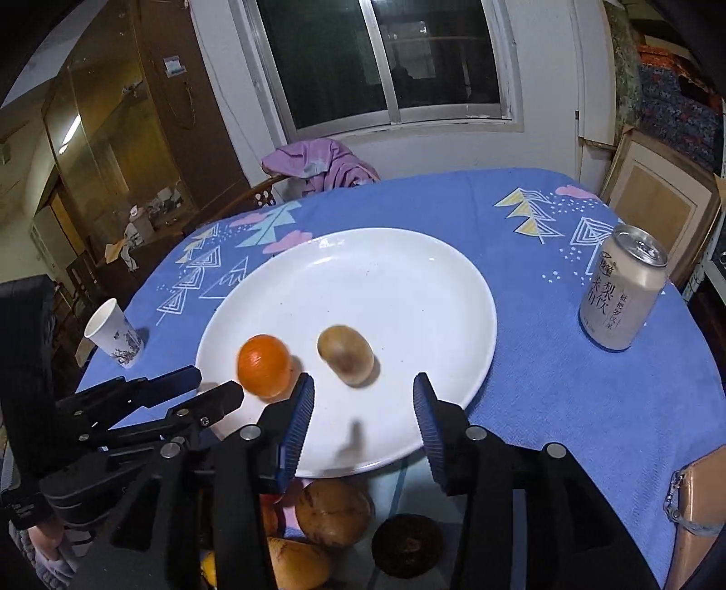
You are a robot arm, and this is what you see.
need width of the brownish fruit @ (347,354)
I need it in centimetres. About 3 centimetres, judging by the image.
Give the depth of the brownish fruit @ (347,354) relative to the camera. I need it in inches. Roughly 7 inches.
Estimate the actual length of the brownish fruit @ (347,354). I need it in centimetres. Around 5 centimetres, longest side.
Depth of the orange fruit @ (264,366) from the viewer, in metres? That's 0.18 metres.
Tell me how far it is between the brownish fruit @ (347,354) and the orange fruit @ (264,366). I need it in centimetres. 6 centimetres
